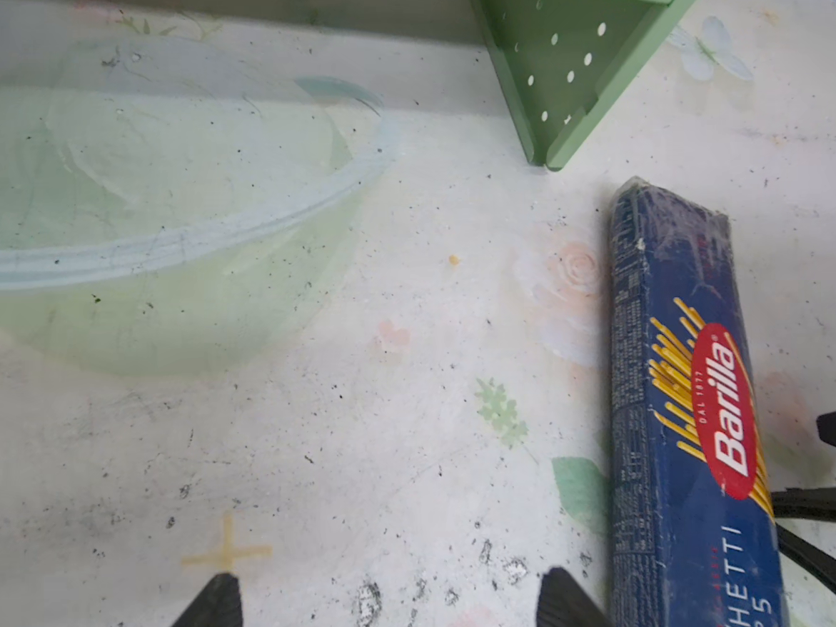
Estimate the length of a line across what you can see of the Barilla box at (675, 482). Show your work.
Real size ≈ 6.9 cm
Edges: (613, 492), (764, 469)
Size in pixels = sqrt((764 - 613)^2 + (492 - 469)^2) = 153 px
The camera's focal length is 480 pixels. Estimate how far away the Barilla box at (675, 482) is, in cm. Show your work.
Depth = focal length * real size / size in pixels = 480 * 6.9 / 153 = 21.6 cm
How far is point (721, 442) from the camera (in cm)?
22.6
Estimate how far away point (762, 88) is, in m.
0.46
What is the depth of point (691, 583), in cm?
20.2
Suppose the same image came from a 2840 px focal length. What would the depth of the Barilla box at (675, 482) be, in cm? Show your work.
Depth = focal length * real size / size in pixels = 2840 * 6.9 / 153 = 128.1 cm
